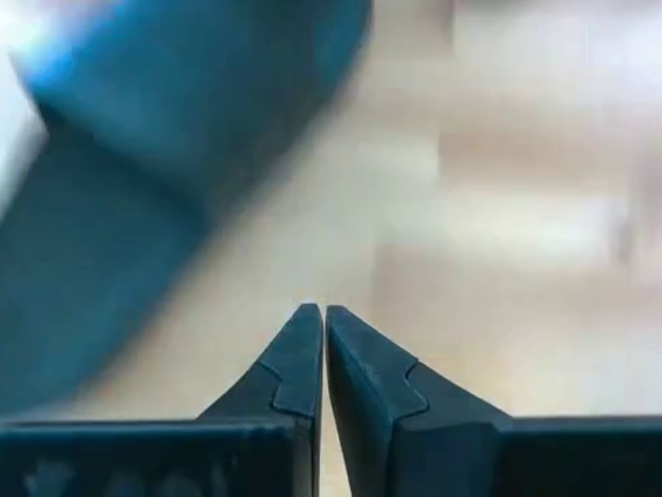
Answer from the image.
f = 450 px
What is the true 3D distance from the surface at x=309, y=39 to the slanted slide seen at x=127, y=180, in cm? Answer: 10.1 cm or so.
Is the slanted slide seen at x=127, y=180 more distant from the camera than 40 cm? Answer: no
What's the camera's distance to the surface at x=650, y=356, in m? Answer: Approximately 0.181 m.
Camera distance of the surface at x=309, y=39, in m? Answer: The camera is 0.199 m from the surface at x=309, y=39.
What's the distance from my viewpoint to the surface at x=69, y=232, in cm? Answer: 18.8 cm from the camera.
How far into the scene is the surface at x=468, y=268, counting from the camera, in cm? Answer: 18.9 cm, roughly.
